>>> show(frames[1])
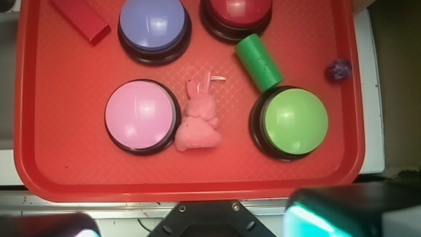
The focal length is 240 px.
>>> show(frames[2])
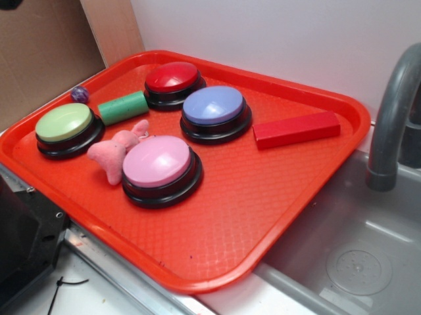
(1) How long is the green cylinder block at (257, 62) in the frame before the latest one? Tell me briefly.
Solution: 61 mm.
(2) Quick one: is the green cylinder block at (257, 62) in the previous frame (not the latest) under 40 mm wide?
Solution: yep
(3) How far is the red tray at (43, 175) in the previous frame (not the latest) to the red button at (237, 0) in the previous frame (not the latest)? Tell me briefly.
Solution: Around 291 mm, point to point.
